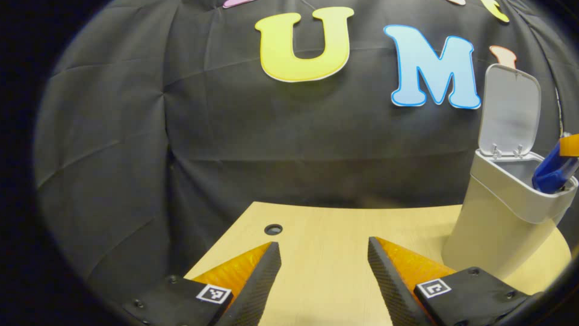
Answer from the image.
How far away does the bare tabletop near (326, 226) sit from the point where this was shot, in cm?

56.7cm

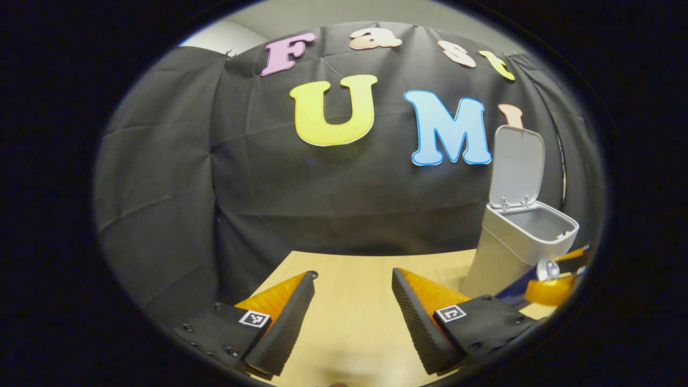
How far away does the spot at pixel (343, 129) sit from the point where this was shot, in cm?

57.3cm

